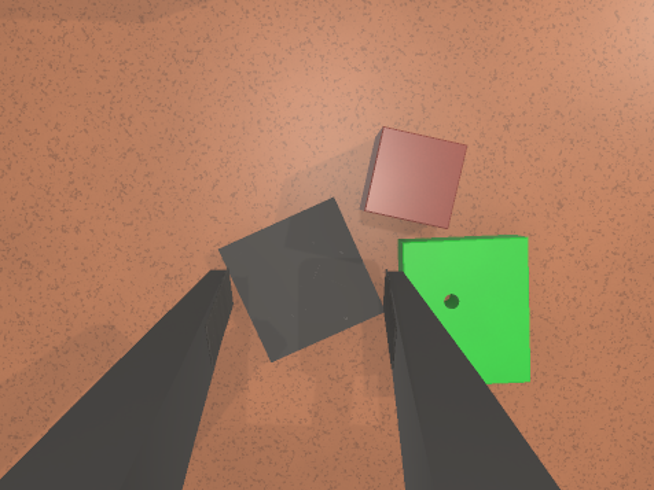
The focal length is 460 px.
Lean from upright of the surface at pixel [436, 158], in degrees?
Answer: Around 90°
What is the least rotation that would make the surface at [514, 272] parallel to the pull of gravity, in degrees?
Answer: Around 90°
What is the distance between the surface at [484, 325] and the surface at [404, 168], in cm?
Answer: Around 8 centimetres
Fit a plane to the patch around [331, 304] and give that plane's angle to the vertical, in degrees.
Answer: Around 90°
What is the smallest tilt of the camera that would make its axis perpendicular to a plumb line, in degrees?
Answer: Around 84°
